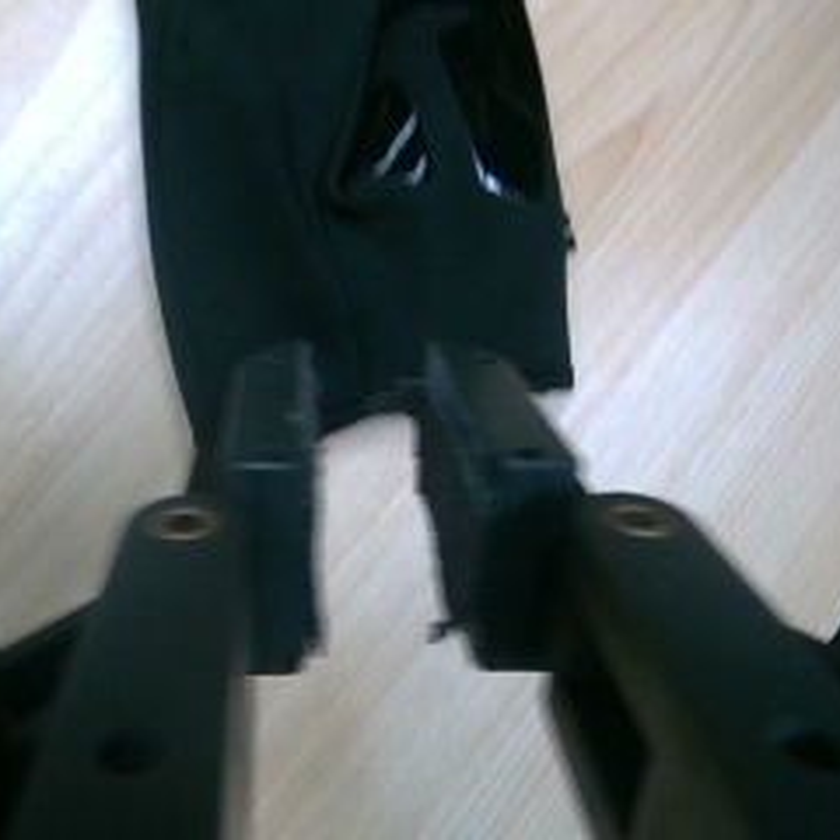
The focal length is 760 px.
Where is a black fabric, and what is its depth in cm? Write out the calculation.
Pixel: (358, 218)
Endpoints: (153, 224), (553, 177)
Size in the image = sqrt((553 - 153)^2 + (224 - 177)^2) = 403 px
True size: about 9.8 cm
Distance = focal length * true size / size in the image = 760 * 9.8 / 403 = 18.5 cm
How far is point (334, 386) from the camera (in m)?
0.174
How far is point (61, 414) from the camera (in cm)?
17.6
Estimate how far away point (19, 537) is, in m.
0.171
